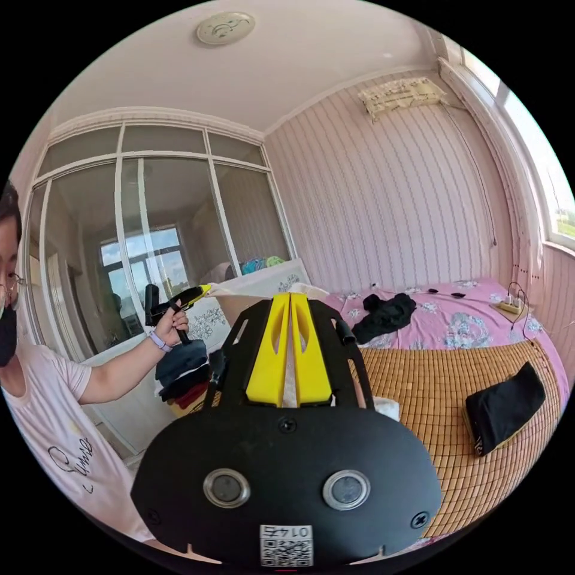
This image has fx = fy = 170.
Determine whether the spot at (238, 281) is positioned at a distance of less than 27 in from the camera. No.
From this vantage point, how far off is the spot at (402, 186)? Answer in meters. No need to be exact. 1.22 m.
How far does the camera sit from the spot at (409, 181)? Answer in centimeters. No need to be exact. 116 cm.
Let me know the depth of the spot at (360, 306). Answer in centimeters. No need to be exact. 143 cm.
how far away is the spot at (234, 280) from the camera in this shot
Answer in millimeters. 1434 mm.
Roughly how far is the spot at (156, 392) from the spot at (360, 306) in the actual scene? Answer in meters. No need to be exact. 1.62 m.
